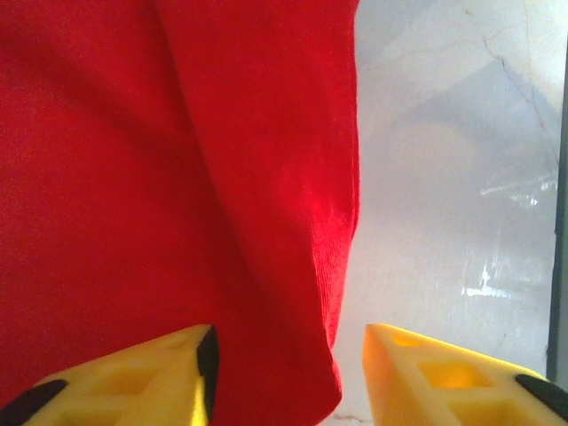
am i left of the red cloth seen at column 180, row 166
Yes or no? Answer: no
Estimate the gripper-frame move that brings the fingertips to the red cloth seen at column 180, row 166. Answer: left: 36mm, up: 36mm and forward: 39mm
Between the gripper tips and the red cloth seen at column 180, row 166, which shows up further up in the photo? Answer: the red cloth seen at column 180, row 166
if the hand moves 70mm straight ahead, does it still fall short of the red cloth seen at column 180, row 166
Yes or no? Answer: no
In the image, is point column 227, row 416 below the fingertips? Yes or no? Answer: yes
